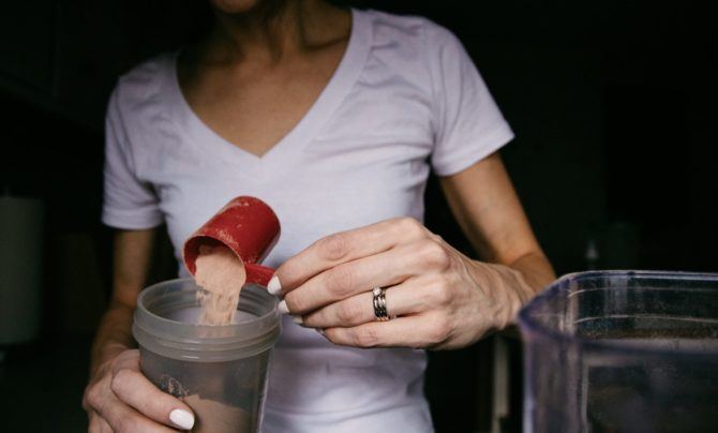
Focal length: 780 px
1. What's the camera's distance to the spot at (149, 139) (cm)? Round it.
It's 67 centimeters away.
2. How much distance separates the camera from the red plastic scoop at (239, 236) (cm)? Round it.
Estimated at 48 centimeters.
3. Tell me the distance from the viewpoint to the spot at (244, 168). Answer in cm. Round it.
Looks like 62 centimeters.
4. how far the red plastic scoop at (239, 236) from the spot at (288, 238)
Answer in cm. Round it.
About 15 centimeters.
